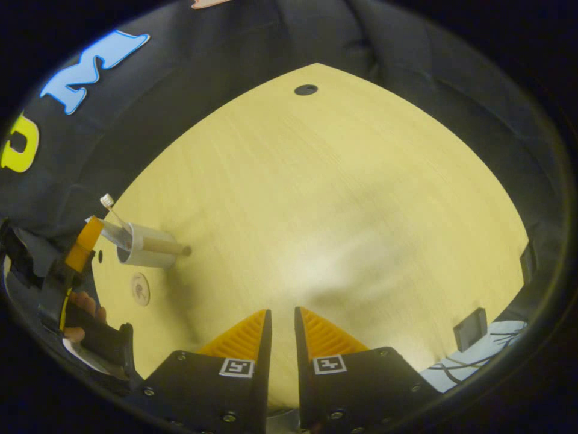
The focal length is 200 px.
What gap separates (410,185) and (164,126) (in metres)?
0.64

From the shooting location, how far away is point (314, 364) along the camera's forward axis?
2.50 inches

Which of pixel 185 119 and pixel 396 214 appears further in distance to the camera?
pixel 185 119

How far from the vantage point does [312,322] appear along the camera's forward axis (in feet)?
0.37

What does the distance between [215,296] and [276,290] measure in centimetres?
11.1

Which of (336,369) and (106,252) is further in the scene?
(106,252)

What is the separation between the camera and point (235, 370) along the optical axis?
0.06m

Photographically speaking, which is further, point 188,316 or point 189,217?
point 189,217

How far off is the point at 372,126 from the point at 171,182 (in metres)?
0.45

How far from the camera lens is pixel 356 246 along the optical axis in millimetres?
250

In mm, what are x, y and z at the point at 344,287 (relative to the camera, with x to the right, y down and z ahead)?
(74, 101, 237)

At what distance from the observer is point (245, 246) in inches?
11.94

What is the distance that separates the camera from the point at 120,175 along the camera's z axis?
19.63 inches

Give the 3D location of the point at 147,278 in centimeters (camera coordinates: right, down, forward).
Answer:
(-31.3, 14.9, 33.8)

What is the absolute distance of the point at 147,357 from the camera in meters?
0.27

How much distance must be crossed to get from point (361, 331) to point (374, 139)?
33.1 centimetres

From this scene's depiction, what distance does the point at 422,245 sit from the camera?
0.734 feet

